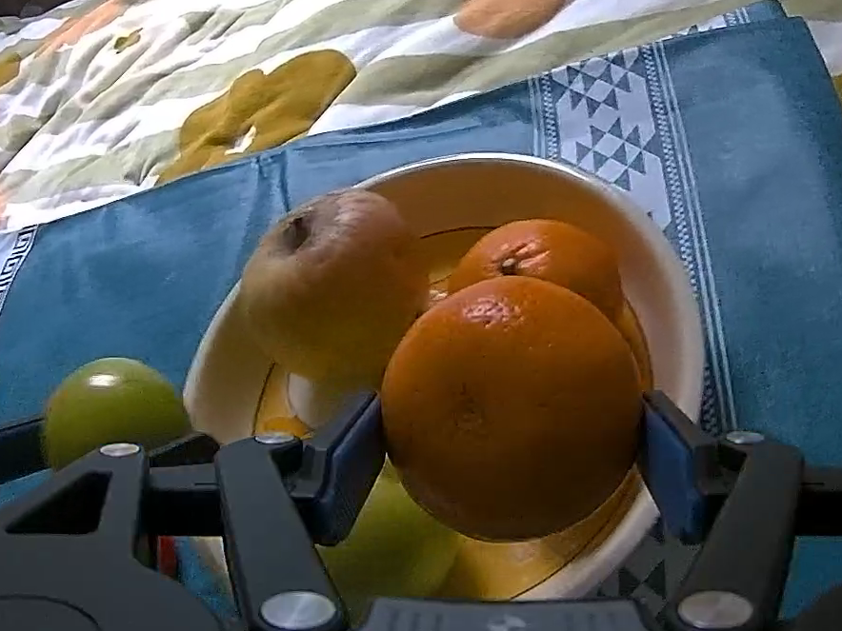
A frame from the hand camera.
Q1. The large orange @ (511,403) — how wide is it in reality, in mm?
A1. 49mm.

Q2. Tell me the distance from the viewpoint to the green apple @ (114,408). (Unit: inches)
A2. 7.4in.

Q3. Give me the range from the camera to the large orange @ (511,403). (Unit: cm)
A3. 12.1cm.

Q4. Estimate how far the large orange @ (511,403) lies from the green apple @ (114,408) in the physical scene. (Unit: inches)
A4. 5.4in.

